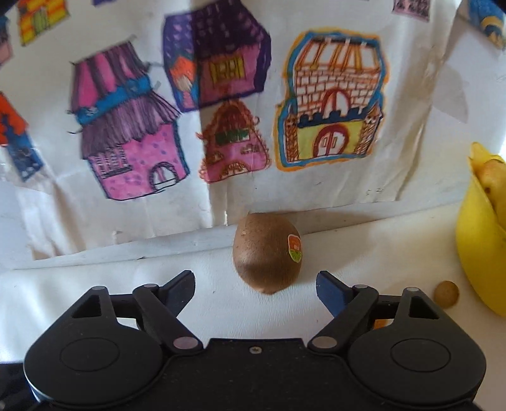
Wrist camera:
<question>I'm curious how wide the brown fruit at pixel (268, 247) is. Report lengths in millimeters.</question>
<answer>approx. 54 mm</answer>
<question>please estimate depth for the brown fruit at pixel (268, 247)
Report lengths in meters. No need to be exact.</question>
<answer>approx. 0.17 m</answer>
